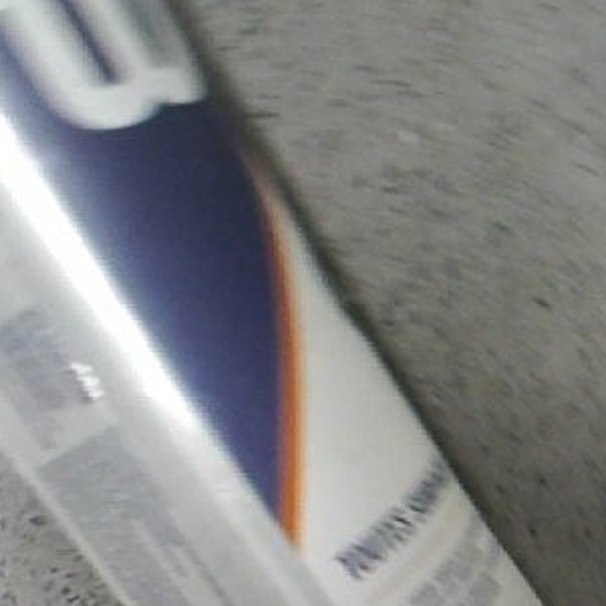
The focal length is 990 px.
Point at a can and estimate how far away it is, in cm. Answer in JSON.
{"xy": [17, 152], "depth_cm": 16.8}
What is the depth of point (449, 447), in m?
0.27
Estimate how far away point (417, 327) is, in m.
0.27
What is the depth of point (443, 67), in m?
0.26
